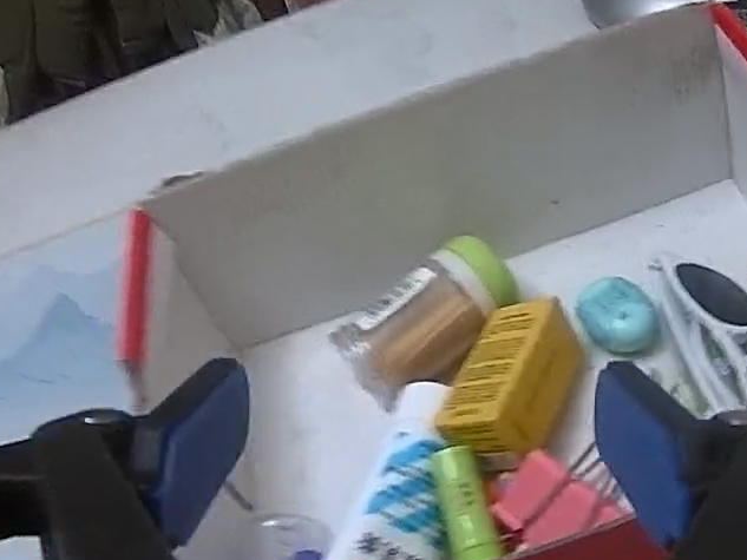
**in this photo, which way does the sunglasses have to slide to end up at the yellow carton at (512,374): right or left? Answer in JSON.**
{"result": "left"}

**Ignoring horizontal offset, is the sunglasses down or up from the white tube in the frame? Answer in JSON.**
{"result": "up"}

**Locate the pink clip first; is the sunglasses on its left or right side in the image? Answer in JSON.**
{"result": "right"}

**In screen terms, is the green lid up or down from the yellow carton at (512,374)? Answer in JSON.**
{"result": "up"}

